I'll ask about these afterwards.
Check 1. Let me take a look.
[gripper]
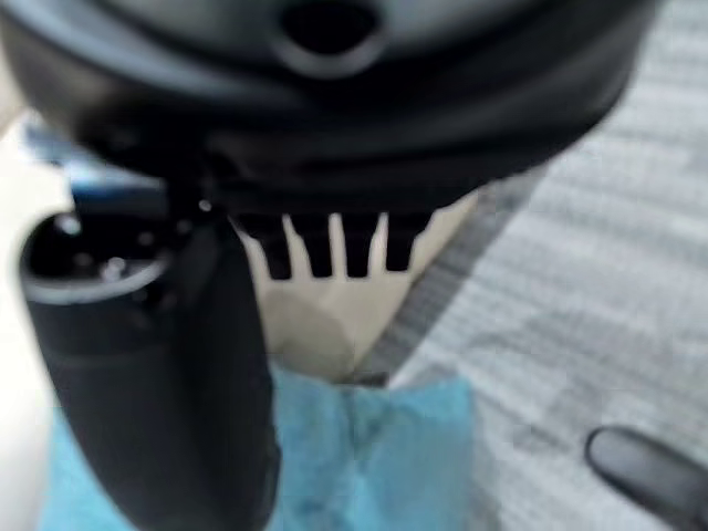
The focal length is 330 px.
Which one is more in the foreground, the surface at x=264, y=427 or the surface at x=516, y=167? surface at x=516, y=167
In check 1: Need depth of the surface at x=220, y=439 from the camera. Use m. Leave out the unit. 0.072
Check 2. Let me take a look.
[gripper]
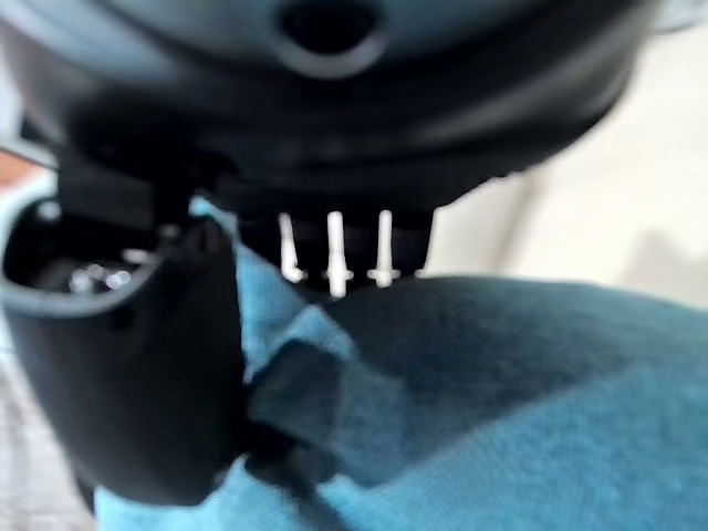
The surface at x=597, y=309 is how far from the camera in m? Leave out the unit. 0.084
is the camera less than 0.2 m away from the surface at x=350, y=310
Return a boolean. True
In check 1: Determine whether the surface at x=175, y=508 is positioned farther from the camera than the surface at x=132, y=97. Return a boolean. True
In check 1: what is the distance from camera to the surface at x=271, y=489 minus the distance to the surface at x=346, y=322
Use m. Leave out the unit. -0.236
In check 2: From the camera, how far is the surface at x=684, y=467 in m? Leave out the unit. 0.060
